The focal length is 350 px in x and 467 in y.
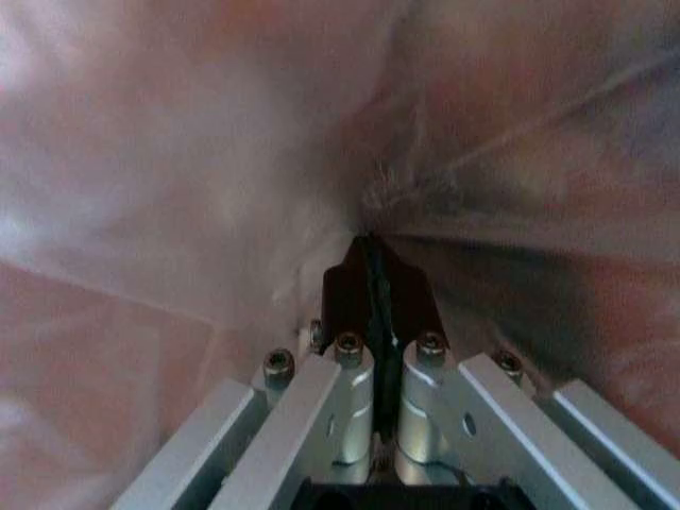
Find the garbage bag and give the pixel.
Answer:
(191, 180)

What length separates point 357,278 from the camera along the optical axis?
0.117 m

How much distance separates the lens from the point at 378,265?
0.405ft

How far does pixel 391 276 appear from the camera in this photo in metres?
0.118
